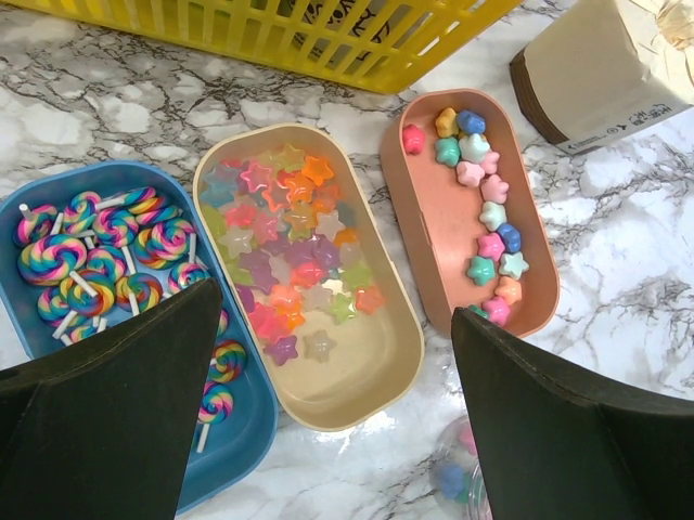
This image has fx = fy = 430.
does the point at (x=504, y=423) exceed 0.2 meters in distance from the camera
Nope.
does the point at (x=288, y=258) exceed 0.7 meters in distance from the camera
Nope.
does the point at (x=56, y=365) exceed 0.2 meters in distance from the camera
Nope.
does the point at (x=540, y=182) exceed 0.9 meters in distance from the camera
Nope.
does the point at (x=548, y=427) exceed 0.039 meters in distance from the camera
Yep.
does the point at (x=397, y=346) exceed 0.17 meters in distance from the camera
Yep.
